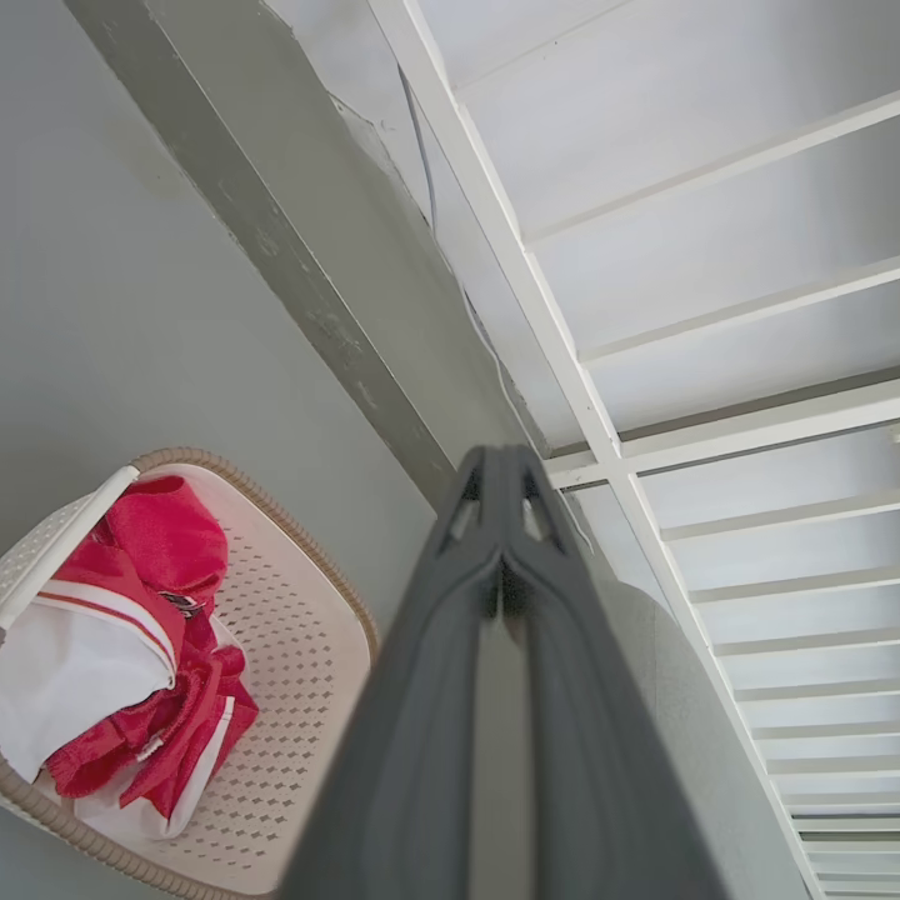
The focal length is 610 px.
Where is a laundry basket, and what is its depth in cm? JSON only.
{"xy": [291, 614], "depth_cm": 53.1}
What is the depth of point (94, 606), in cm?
36.6
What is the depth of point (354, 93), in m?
0.858
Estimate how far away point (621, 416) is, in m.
1.223
